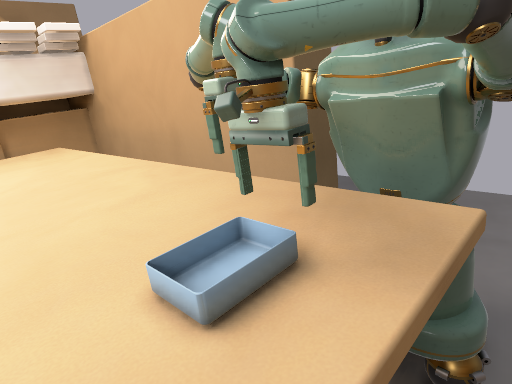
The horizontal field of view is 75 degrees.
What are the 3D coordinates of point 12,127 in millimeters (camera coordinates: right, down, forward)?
(-1769, -469, 2428)

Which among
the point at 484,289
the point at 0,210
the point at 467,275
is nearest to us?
the point at 467,275

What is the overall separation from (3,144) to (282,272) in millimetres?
2682

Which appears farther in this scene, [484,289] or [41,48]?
[41,48]

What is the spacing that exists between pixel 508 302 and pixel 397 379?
652 mm

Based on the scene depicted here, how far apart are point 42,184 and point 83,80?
56.72 inches

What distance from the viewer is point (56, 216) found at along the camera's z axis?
0.944m

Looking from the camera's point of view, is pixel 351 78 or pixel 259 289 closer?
pixel 259 289

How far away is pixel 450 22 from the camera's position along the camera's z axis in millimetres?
406

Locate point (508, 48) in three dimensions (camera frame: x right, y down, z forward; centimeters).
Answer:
(37.5, -21.3, 49.6)

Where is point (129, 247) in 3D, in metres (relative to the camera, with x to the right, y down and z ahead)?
(-0.261, 0.114, 0.689)

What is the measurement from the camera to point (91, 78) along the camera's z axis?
99.35 inches

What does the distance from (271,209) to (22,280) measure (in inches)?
20.13

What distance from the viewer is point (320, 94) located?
91.2cm

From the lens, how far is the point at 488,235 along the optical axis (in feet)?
6.192

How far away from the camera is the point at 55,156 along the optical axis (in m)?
2.080

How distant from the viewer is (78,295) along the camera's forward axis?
1.776ft

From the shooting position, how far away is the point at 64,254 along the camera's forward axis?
2.286 ft

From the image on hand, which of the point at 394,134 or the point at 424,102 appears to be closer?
the point at 424,102

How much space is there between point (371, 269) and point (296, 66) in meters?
0.955

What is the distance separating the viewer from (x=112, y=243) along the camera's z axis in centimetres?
71.9

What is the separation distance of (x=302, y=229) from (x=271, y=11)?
403 mm

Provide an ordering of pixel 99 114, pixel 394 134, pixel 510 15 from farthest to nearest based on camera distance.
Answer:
pixel 99 114 > pixel 394 134 > pixel 510 15
